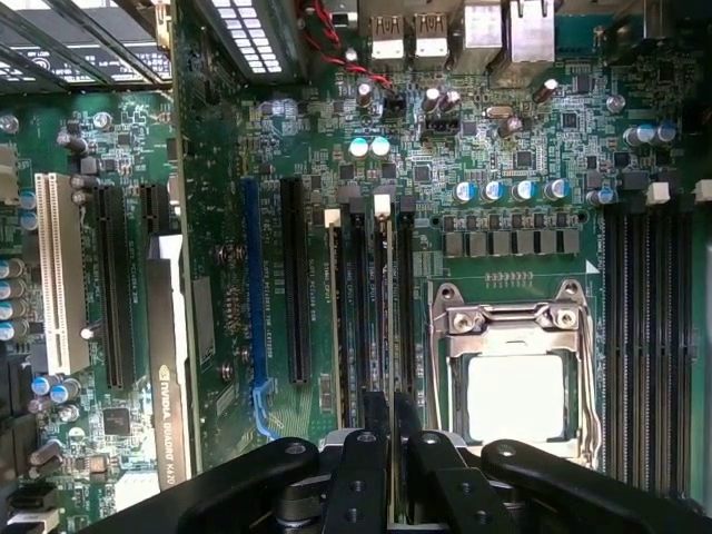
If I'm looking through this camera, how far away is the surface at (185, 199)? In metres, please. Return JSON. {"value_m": 0.126}
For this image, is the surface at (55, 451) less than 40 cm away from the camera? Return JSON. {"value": true}
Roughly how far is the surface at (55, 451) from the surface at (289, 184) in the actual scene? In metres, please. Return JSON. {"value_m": 0.163}
